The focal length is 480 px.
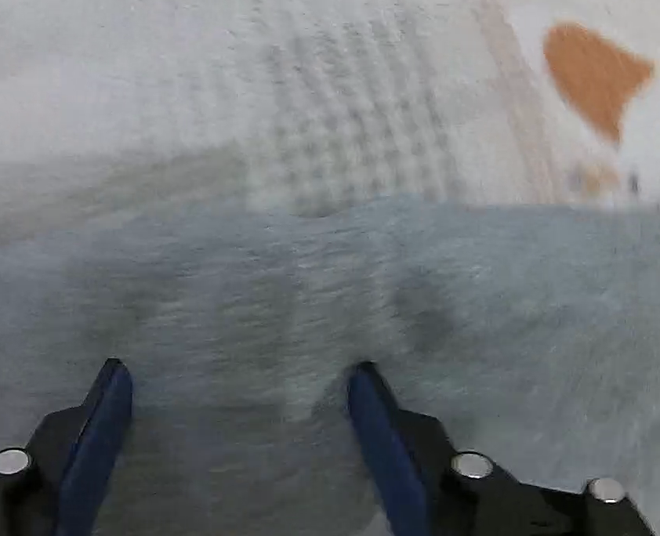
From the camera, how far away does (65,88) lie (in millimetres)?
136

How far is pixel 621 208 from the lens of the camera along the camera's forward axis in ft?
0.456

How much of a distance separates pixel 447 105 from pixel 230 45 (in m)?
0.068

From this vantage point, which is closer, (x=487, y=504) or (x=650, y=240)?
(x=487, y=504)

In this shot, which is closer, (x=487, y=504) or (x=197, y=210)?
(x=487, y=504)

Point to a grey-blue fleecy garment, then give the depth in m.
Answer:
(393, 288), 0.122 m

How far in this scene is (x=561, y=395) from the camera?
0.415 ft

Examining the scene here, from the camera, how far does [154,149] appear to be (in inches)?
5.32

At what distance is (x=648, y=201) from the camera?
14.2 centimetres

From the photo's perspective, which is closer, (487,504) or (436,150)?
(487,504)

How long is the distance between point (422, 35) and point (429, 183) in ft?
0.148

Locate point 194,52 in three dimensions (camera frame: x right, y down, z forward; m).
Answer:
(-0.041, -0.067, 0.136)

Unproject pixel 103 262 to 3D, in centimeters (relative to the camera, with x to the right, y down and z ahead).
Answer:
(-6.2, -0.1, 12.1)

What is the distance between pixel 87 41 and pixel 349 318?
12.5cm

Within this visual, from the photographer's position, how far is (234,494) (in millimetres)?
122

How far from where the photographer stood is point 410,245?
0.125 m

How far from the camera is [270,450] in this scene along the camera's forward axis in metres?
0.123

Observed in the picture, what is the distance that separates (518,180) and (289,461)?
0.336ft
